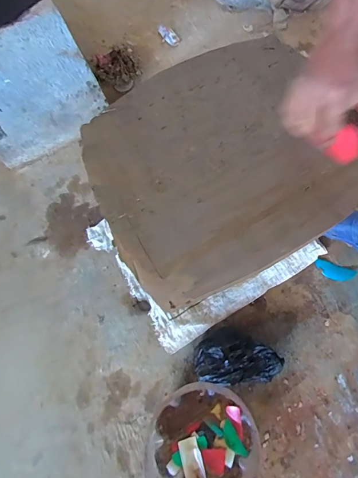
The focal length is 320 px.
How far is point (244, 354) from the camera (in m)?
0.748
